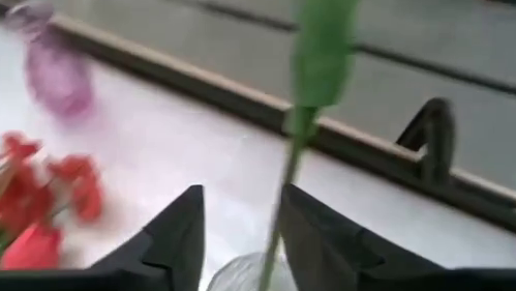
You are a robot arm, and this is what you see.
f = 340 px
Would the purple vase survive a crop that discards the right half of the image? yes
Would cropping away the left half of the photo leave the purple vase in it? no
